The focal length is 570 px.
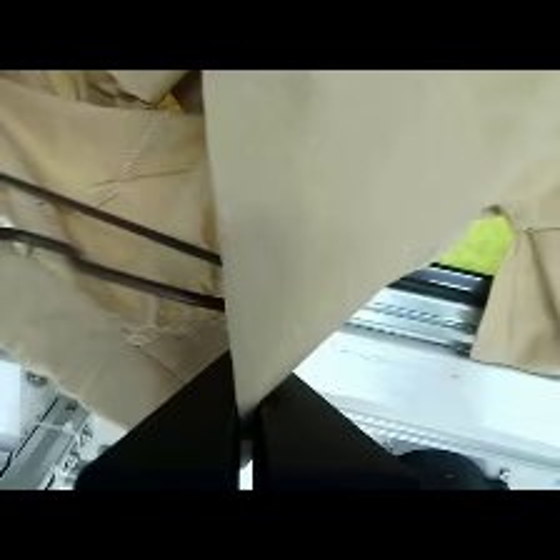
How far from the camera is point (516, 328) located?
43.8cm

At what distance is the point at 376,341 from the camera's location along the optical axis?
46.5cm

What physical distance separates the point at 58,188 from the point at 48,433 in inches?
7.81

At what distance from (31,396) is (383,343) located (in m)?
0.315

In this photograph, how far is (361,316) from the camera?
460 mm

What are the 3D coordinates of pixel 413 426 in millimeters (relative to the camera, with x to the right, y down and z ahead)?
(146, 99, 490)

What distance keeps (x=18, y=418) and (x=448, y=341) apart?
38.6 centimetres

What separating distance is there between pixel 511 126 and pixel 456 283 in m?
0.124

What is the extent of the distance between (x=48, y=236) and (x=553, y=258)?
0.363 m

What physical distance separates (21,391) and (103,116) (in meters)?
0.267

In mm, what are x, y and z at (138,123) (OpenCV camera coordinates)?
(-70, -126, 385)

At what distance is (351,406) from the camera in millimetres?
491

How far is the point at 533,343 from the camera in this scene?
437 mm

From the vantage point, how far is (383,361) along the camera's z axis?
471mm

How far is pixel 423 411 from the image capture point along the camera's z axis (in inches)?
19.01

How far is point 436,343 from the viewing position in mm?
459

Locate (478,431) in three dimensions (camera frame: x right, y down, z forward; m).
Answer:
(0.199, 0.102, 0.483)

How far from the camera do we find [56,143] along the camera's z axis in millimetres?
391
